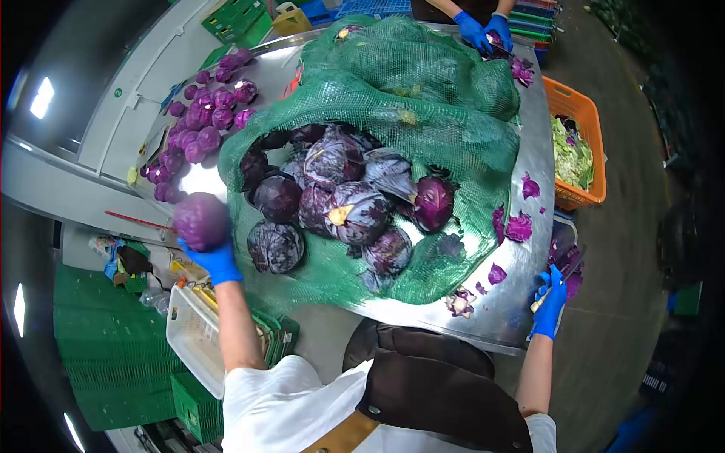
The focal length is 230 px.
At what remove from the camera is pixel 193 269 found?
65.26 inches

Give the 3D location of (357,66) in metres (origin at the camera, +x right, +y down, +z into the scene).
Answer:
(0.008, -0.400, 0.507)

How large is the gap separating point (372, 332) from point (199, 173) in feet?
3.666

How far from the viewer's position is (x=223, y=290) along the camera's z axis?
1.294 feet

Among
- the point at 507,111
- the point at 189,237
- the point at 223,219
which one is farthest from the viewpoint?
the point at 507,111

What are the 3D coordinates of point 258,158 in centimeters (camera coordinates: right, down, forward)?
(-23.9, -15.6, 52.8)

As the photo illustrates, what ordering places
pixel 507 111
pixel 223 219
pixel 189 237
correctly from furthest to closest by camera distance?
1. pixel 507 111
2. pixel 223 219
3. pixel 189 237

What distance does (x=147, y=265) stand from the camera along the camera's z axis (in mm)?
1440

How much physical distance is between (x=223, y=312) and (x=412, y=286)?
0.405m

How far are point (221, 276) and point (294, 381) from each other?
297mm

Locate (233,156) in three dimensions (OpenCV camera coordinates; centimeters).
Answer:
(-28.7, -15.5, 48.5)

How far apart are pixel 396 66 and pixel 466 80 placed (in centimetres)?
19.0

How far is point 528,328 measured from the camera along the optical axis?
42.0cm

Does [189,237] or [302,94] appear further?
[302,94]

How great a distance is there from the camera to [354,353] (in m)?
0.412

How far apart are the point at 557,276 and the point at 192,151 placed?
4.632 feet

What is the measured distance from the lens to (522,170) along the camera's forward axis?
0.507m

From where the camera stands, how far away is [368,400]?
0.198m

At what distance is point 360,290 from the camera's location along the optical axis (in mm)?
527

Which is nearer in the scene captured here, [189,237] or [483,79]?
[189,237]

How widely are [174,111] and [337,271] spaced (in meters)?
1.841

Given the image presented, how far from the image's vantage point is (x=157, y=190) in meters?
0.935
